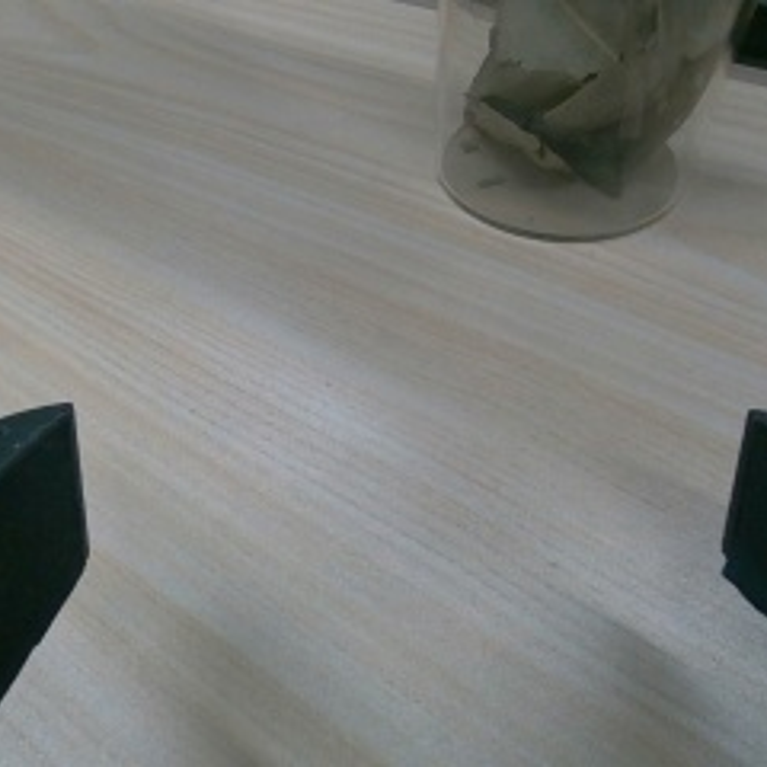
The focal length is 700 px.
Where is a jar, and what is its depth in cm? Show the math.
Position in the image: (573, 78)
Edges: (439, 119), (688, 119)
Span in pixels = 688 - 439 = 249 px
True span ≈ 5.5 cm
Distance = focal length * true span / span in pixels = 700 * 5.5 / 249 = 15.5 cm
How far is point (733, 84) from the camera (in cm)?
20.4
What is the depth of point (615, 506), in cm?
12.5
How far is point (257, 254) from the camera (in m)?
0.173
